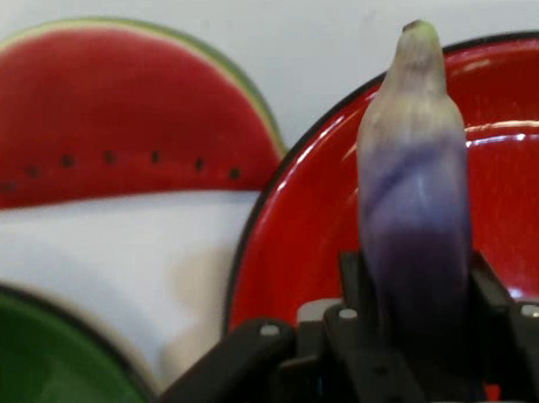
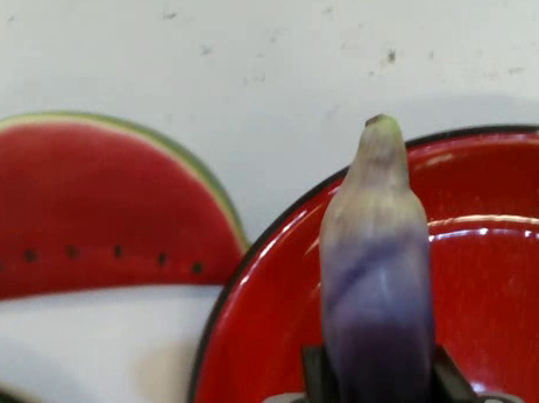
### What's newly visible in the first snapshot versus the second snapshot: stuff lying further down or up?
down

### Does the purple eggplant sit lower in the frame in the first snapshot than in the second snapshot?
no

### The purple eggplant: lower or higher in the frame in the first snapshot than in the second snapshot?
higher

